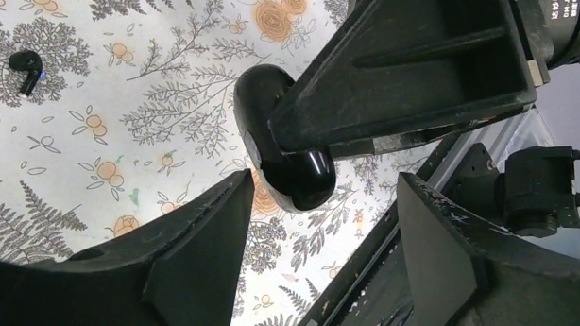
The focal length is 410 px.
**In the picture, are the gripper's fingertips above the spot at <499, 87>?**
No.

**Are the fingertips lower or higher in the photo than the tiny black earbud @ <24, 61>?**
Lower.

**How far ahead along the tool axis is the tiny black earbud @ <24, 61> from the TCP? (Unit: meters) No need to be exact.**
About 0.13 meters.

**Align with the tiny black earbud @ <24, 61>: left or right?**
Left!

